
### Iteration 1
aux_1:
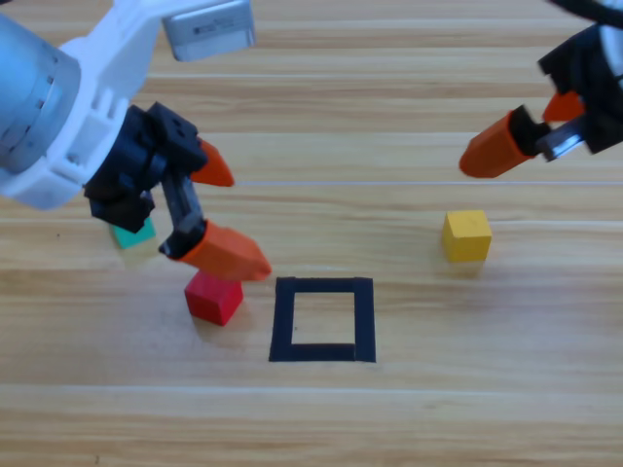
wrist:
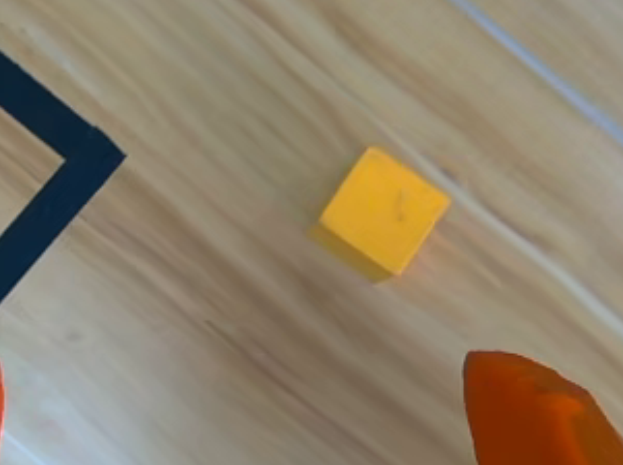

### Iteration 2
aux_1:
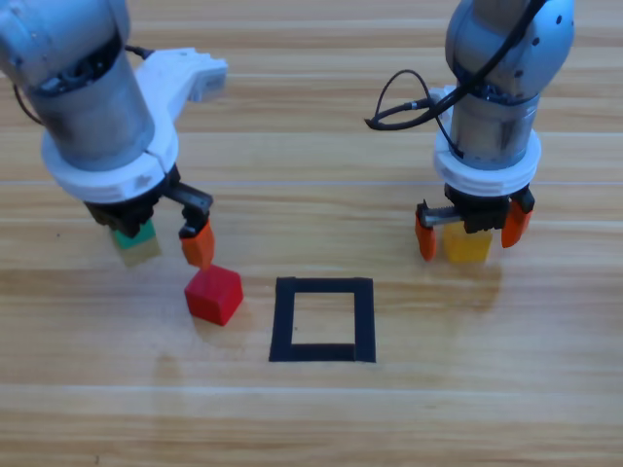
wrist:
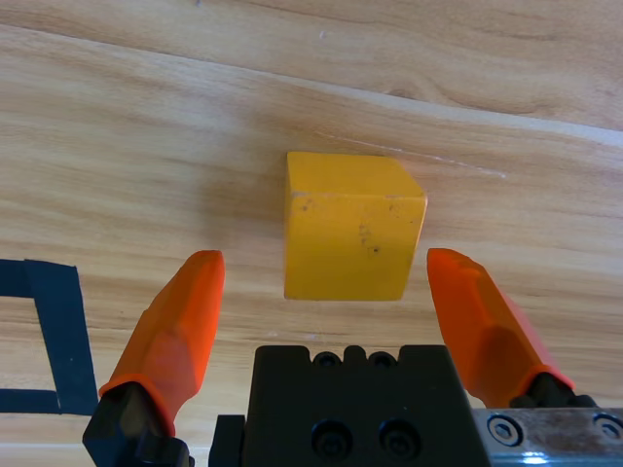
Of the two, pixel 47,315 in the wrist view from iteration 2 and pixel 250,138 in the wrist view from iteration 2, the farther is pixel 47,315 in the wrist view from iteration 2.
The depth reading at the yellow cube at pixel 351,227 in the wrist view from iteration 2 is 111 mm.
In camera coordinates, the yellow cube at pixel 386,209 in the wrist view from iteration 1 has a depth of 342 mm.
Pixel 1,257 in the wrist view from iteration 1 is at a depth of 352 mm.
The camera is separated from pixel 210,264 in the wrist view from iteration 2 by 126 mm.
